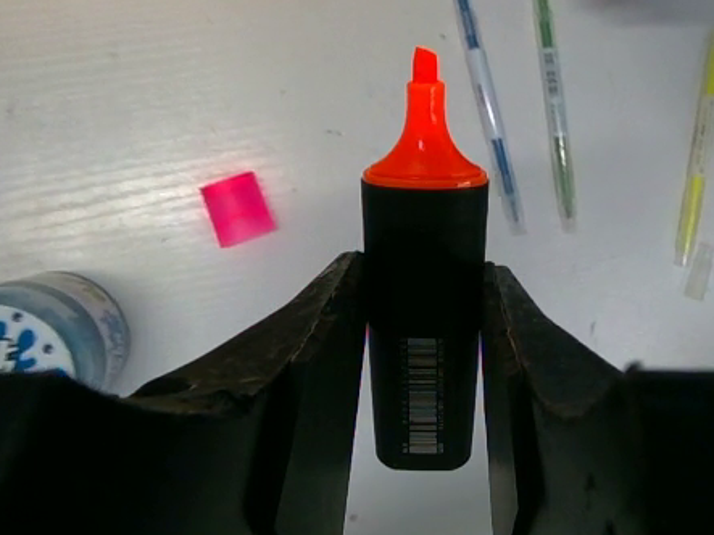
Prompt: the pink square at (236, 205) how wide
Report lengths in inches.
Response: About 1.0 inches

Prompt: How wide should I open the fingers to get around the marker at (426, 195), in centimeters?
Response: About 2.6 centimeters

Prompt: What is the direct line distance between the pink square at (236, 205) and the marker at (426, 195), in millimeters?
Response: About 197 millimeters

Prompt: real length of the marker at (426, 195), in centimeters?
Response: About 10.0 centimeters

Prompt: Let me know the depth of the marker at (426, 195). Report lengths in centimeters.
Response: About 13.0 centimeters

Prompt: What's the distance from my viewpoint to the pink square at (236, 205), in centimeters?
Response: About 30.2 centimeters

